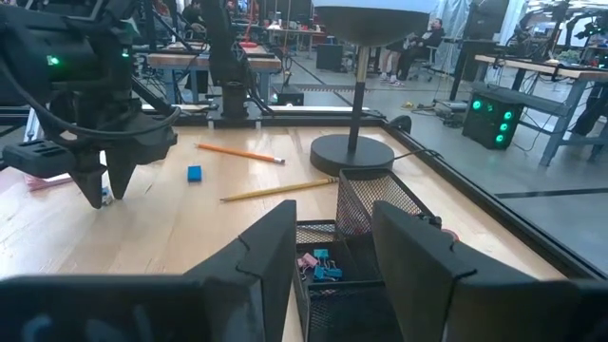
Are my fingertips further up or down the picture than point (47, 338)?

The fingertips are further up in the picture.

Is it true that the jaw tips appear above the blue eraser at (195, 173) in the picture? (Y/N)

N.

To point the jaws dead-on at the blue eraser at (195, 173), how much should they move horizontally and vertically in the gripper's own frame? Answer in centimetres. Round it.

Move 18 cm to the left and 12 cm down.

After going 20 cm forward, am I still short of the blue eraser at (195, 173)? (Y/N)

Y.

